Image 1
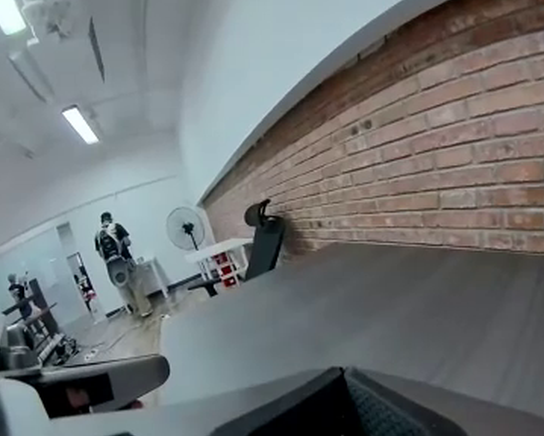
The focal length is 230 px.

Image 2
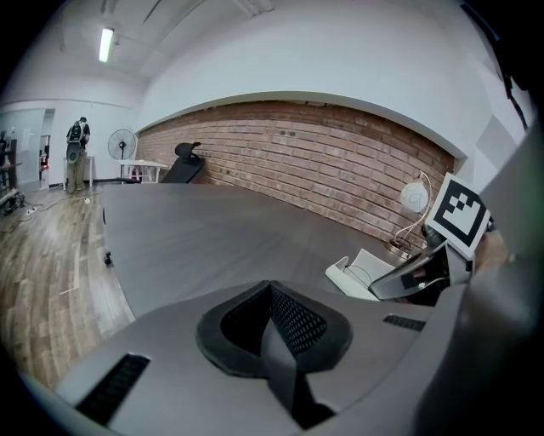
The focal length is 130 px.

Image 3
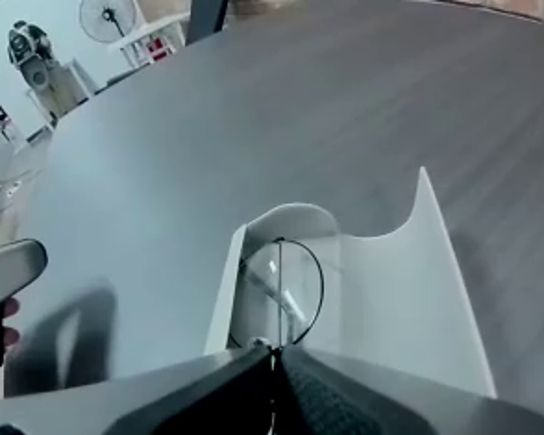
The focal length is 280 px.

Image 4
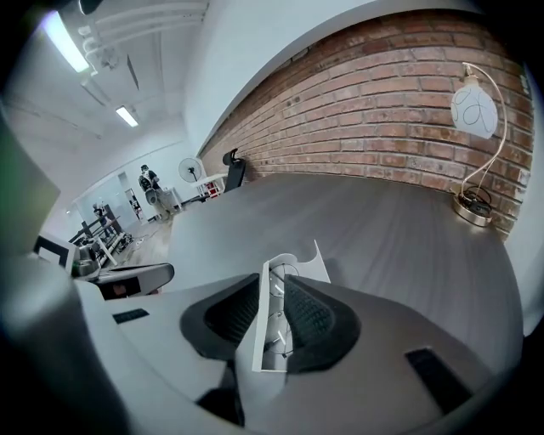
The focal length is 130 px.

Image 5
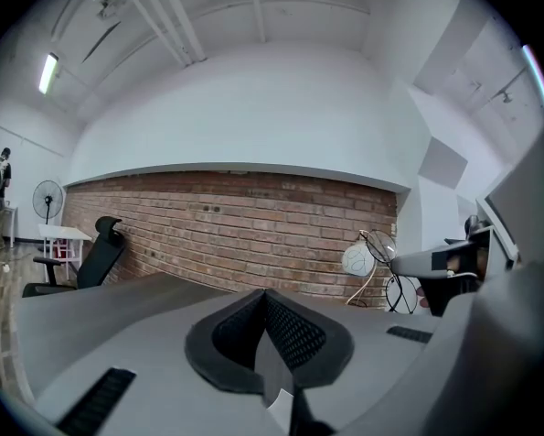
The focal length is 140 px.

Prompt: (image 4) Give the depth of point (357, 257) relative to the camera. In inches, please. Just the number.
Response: 7.7

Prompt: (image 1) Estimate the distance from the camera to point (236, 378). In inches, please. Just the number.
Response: 13.2

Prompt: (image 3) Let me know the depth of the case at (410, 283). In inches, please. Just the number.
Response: 5.0

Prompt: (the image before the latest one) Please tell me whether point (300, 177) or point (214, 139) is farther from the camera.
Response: point (214, 139)

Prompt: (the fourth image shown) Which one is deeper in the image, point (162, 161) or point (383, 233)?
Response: point (162, 161)

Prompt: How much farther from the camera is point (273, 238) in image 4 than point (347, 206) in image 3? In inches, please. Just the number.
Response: 5.1

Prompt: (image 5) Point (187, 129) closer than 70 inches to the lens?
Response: Yep.

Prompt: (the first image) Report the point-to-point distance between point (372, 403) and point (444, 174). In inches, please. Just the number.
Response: 26.3

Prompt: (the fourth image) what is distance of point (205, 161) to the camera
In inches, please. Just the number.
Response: 131.0

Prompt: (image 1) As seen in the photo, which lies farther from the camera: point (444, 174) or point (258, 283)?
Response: point (258, 283)

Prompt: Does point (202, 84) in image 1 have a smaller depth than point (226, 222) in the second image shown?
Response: Nope.

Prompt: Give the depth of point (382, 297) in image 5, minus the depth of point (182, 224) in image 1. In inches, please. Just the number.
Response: -154.9

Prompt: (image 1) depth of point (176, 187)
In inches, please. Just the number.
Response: 190.1

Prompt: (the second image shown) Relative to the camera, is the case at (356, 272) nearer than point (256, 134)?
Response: Yep.

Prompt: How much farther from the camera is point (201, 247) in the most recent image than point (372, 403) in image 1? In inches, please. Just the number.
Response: 26.4

